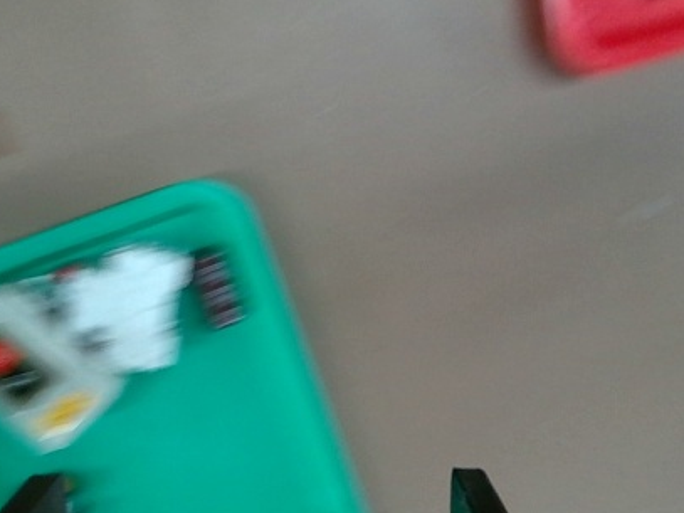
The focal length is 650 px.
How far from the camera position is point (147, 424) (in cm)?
46.1

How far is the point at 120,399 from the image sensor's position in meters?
0.451

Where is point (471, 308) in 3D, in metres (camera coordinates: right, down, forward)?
(0.098, 0.040, 0.508)

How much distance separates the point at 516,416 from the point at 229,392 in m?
0.237

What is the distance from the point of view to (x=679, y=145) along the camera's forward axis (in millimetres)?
521

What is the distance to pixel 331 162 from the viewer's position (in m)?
0.452

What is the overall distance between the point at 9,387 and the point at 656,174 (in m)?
0.488

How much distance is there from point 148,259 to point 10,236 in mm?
95

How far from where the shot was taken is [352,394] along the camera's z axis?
0.499m

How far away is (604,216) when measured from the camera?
1.701 feet

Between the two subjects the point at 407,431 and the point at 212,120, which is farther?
the point at 407,431

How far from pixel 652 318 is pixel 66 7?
1.645 ft

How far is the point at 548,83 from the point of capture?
480 millimetres

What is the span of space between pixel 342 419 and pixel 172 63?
0.941 feet

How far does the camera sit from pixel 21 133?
1.296ft

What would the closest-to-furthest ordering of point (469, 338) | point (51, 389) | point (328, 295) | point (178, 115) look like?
point (51, 389) < point (178, 115) < point (328, 295) < point (469, 338)

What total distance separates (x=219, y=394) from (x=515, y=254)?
24.5cm

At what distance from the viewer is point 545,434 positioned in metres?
0.554

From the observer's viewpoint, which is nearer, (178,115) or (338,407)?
(178,115)

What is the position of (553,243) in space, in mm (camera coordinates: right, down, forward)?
(163, -11, 513)

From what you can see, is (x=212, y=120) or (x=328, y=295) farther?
(x=328, y=295)

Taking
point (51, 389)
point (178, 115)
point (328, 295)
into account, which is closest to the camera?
point (51, 389)

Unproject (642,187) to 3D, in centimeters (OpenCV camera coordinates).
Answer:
(23.5, -5.4, 52.2)
